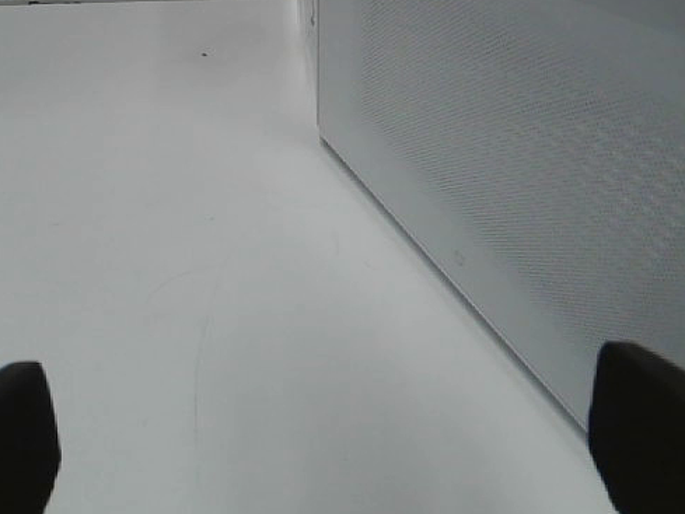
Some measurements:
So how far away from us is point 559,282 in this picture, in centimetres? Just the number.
36.2
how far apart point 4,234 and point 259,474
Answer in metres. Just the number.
0.257
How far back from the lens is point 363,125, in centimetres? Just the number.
47.8
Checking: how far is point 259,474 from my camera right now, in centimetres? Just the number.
37.5
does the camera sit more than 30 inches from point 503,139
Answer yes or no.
no
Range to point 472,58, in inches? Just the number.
13.8
